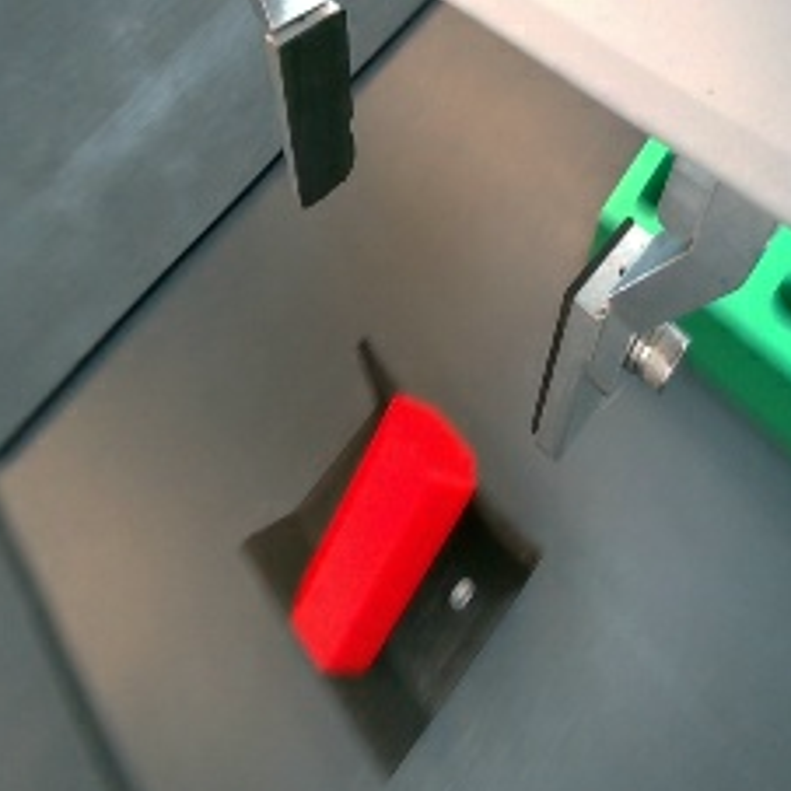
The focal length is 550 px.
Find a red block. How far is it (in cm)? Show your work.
Position in the image: (414, 481)
Edge pixels: (333, 516), (427, 563)
Size in the image = sqrt((427 - 333)**2 + (563 - 516)**2) = 105 px
Real size ~ 4.7 cm
Depth = focal length * real size / size in the image = 550 * 4.7 / 105 = 24.6 cm
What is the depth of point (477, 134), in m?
0.401
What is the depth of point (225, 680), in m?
0.316
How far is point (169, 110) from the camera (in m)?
0.378
